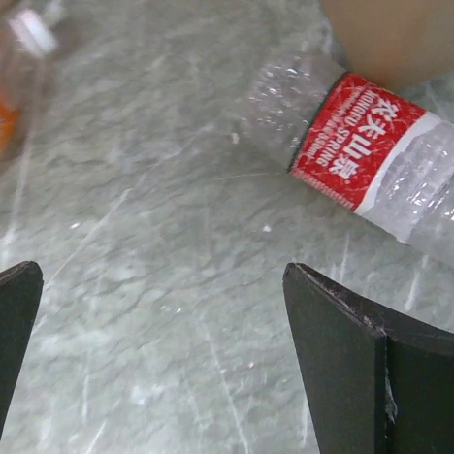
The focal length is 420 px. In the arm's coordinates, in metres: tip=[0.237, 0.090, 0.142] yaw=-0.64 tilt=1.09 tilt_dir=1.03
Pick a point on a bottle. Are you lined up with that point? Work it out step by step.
Bottle: at (408, 170)
Spot straight below the gripper: (209, 289)
Error right in the picture: about 0.115 m
Error up in the picture: about 0.061 m
Picture right, in the arm's axes = (cos(yaw), sin(yaw)) = (cos(-0.64), sin(-0.64)) = (0.802, -0.597)
Picture up, in the arm's axes = (-sin(yaw), cos(yaw)) = (0.597, 0.802)
Move = error right * picture right + error up * picture up = 0.115 * (0.802, -0.597) + 0.061 * (0.597, 0.802) = (0.129, -0.020) m
Target = tip + move = (0.237, 0.090) + (0.129, -0.020) = (0.366, 0.070) m
Length of the move = sqrt(0.129^2 + (-0.020)^2) = 0.131 m
Lined up (within 0.02 m)? 0.131 >= 0.02, so no
